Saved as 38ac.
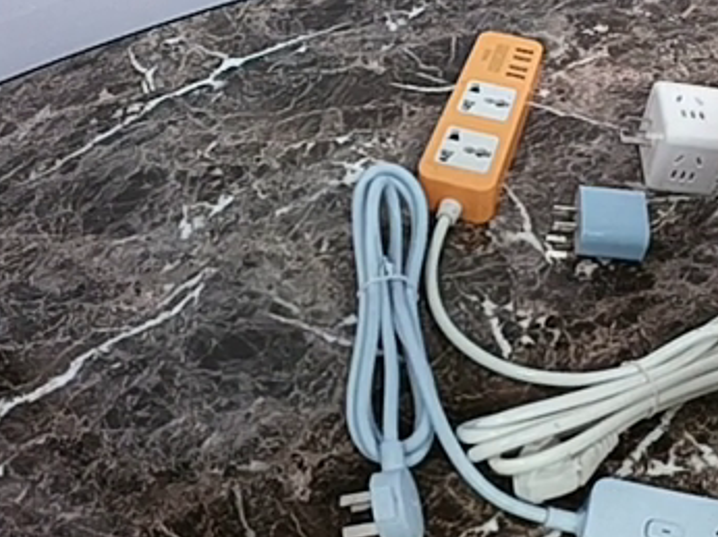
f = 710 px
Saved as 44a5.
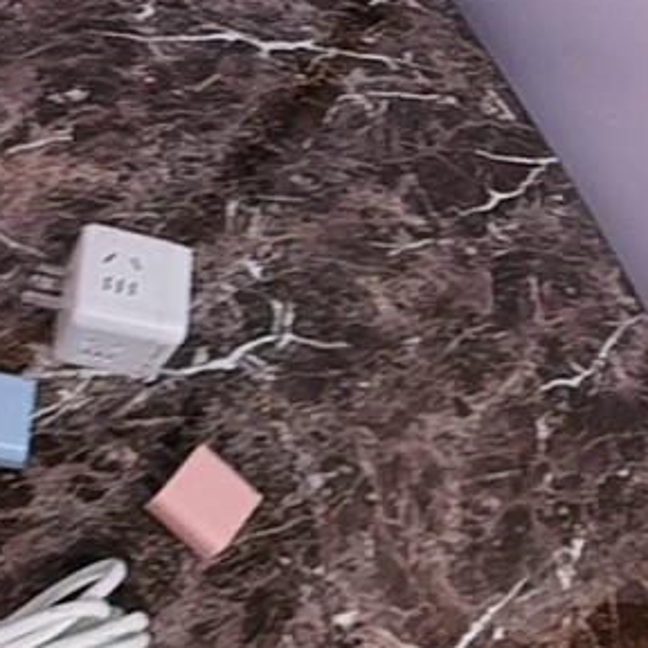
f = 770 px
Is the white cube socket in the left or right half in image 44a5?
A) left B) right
A
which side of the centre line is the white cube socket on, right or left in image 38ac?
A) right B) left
A
